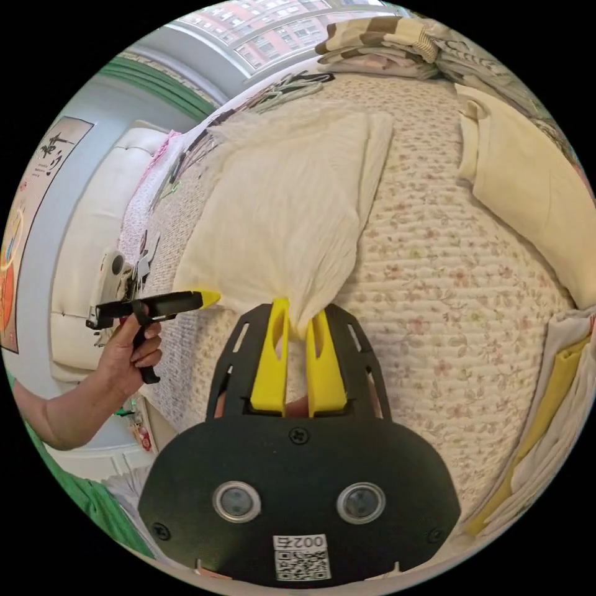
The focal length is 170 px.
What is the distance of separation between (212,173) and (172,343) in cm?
53.1

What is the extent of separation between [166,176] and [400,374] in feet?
4.69

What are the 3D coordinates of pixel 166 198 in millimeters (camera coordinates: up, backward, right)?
(553, -676, -725)

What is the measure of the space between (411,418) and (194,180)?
2.834ft

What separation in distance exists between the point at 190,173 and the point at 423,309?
941mm

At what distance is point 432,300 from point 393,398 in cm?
10.2

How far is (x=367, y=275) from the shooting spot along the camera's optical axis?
0.17 meters

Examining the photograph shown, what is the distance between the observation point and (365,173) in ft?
0.58

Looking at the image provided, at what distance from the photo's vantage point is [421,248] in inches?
5.80

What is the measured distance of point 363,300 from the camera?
17.1cm

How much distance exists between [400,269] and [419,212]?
73 mm

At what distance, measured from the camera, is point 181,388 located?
334 millimetres

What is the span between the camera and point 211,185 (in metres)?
0.41

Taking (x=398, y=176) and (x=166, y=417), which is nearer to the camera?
(x=398, y=176)

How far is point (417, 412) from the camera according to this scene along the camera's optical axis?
126 mm

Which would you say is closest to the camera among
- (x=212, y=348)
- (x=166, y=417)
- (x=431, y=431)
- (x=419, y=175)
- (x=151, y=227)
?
(x=431, y=431)

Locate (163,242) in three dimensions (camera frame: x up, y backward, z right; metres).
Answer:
(0.231, -0.536, -0.540)

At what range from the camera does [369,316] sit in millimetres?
166

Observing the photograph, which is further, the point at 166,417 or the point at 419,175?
the point at 166,417

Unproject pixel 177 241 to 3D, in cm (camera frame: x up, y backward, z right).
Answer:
(19.4, -46.1, -40.0)

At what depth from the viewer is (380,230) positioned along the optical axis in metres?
0.17

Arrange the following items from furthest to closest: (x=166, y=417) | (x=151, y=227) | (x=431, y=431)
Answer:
(x=151, y=227), (x=166, y=417), (x=431, y=431)
